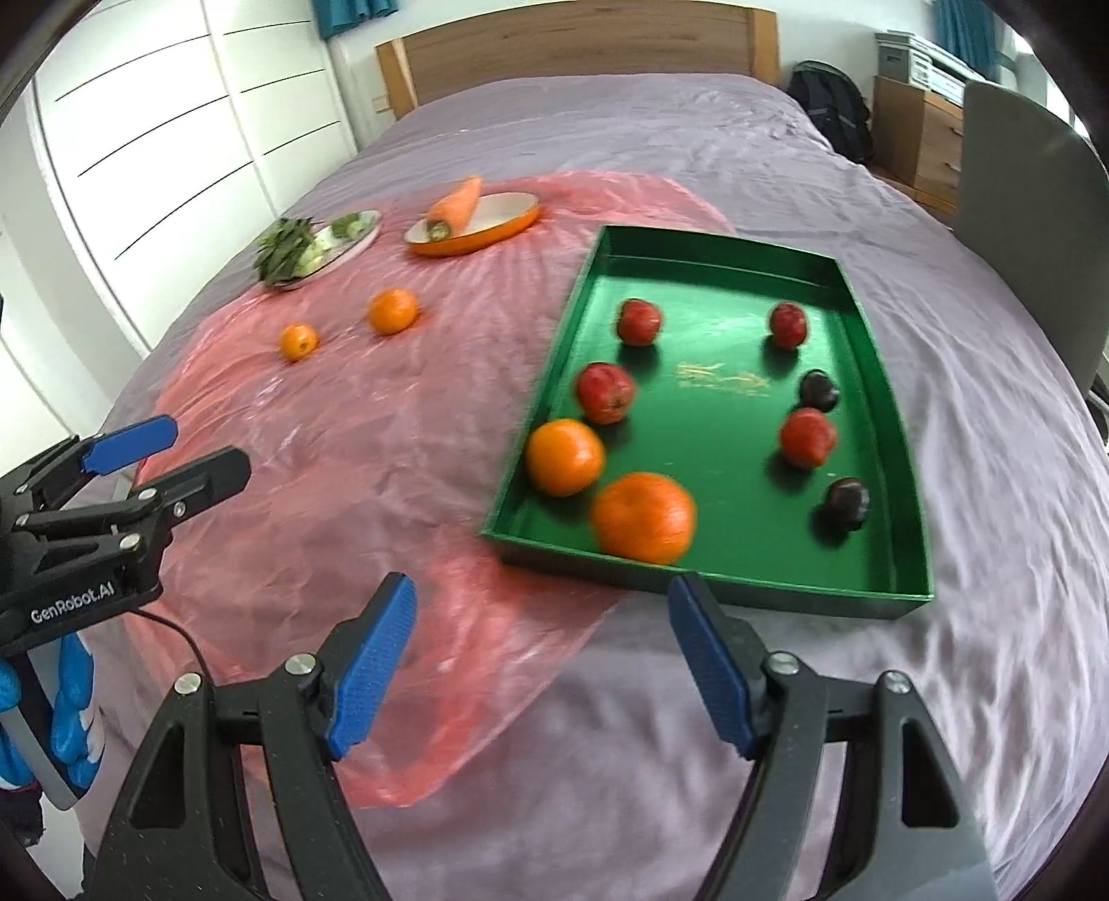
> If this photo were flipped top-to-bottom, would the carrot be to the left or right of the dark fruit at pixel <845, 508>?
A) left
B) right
A)
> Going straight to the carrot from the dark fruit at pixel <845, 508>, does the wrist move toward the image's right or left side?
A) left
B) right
A)
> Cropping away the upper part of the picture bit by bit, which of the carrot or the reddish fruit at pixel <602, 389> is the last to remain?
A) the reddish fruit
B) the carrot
A)
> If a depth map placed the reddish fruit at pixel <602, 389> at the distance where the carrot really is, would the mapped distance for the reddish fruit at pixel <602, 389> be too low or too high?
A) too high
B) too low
A)
